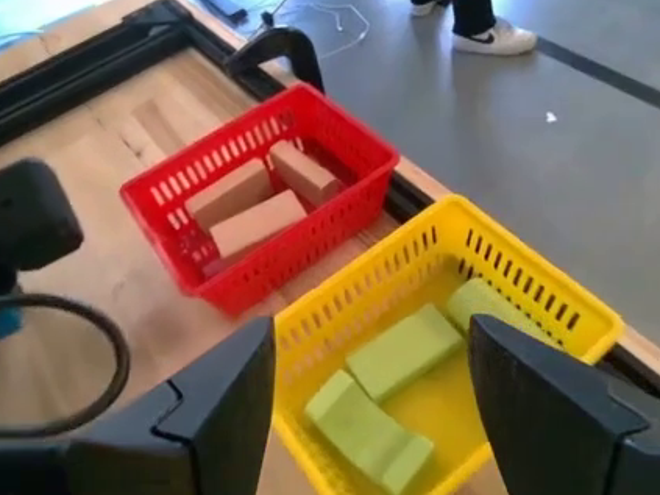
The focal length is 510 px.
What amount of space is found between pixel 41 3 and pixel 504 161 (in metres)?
2.306

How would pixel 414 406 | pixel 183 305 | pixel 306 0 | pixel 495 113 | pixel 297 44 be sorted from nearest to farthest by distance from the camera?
pixel 414 406 → pixel 183 305 → pixel 297 44 → pixel 495 113 → pixel 306 0

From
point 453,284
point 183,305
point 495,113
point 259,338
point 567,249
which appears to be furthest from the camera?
point 495,113

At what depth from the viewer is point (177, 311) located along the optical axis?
0.338 meters

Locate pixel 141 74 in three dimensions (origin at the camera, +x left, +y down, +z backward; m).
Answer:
(0.193, -0.177, -0.515)

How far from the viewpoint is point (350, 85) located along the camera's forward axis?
1780 mm

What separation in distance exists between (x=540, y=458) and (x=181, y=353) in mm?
275

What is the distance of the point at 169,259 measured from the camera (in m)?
0.289

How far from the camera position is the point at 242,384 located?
0.078 metres

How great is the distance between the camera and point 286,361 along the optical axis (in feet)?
0.901

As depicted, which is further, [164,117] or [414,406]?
[164,117]

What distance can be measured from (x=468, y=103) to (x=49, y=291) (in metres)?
1.504

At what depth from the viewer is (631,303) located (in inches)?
45.78

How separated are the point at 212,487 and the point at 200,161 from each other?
0.312 m

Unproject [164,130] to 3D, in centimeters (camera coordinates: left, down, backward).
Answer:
(14.9, -10.6, -45.5)

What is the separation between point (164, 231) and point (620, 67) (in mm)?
1744

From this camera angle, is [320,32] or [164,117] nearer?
[164,117]

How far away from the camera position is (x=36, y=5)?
2401 mm

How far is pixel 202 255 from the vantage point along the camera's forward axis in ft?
1.176

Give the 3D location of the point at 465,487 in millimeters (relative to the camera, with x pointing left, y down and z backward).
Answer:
(-67, 119, -249)

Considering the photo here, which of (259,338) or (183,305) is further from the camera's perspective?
(183,305)

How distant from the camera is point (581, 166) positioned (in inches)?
55.68

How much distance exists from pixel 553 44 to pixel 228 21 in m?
1.312
